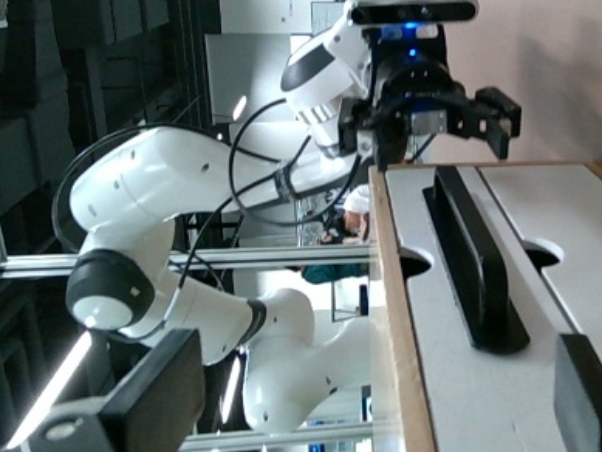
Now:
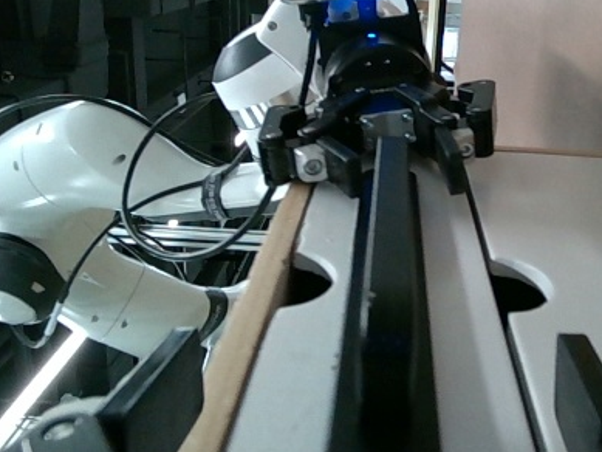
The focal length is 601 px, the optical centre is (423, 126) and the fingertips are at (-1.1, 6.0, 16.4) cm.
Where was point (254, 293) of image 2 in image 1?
[390, 270]
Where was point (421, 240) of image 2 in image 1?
[483, 221]
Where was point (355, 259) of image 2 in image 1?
[442, 245]
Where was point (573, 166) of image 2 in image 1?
[559, 171]
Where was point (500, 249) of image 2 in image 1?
[525, 232]
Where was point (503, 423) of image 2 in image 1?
[553, 320]
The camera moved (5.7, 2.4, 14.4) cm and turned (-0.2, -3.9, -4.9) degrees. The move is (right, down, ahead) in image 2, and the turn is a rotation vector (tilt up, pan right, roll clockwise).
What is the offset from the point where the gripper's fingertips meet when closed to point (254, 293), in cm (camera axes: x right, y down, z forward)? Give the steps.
In image 1: (390, 270)
Lens distortion: small
Corrected for the turn = (390, 270) rotated by (0.2, 3.9, 4.9) degrees = (419, 266)
Disparity in x = 419 − 254 = 165 px
Pixels from centre = 419 − 423 = -4 px
Depth = (focal length × move right − pixels from centre × move ahead) ÷ disparity = (601 × 5.7 − (-4) × 14.4) ÷ 165 = (3425.7 − (-57.6)) ÷ 165 = 3483.3 ÷ 165 = 21.1 cm
Right of the camera = (x − centre x) × depth ÷ focal length = (254 − 423) × 21.1 ÷ 601 = -5.9 cm
Down from the camera = (y − centre y) × depth ÷ focal length = (293 − 126) × 21.1 ÷ 601 = 5.9 cm
From the fingertips = (right, down, depth) − fingertips = (-5.9, 5.9, 21.1) − (-1.1, 6.0, 16.4) = (-4.8, -0.1, 4.7) cm
Between the fingers? no
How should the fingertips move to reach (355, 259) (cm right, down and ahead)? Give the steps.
In image 1: (442, 245)
Lens distortion: small
Corrected for the turn = (442, 245) rotated by (0.2, 3.9, 4.9) degrees = (473, 246)
Disparity in x = 473 − 355 = 118 px
Pixels from centre = 473 − 423 = 50 px
Depth = (focal length × move right − pixels from centre × move ahead) ÷ disparity = (601 × 5.7 − 50 × 14.4) ÷ 118 = (3425.7 − 720) ÷ 118 = 2705.7 ÷ 118 = 22.9 cm
Right of the camera = (x − centre x) × depth ÷ focal length = (355 − 423) × 22.9 ÷ 601 = -2.6 cm
Down from the camera = (y − centre y) × depth ÷ focal length = (259 − 126) × 22.9 ÷ 601 = 5.1 cm
From the fingertips = (right, down, depth) − fingertips = (-2.6, 5.1, 22.9) − (-1.1, 6.0, 16.4) = (-1.5, -0.9, 6.5) cm
Between the fingers? no
